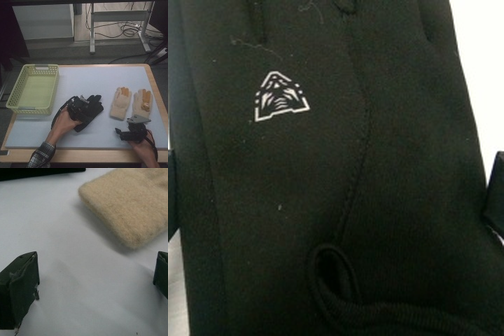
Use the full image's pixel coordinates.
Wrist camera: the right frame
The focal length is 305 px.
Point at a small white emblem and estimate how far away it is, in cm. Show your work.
Location: (280, 98)
Edges: (255, 99), (299, 88)
Span in pixels = sqrt((299 - 255)^2 + (99 - 88)^2) = 45 px
Actual span ≈ 1.5 cm
Distance from the camera = focal length * actual span / span in pixels = 305 * 1.5 / 45 = 10.2 cm
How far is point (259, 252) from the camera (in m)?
0.08
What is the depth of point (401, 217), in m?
0.09
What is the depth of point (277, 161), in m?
0.09
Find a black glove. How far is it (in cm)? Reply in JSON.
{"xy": [325, 174], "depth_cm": 9.1}
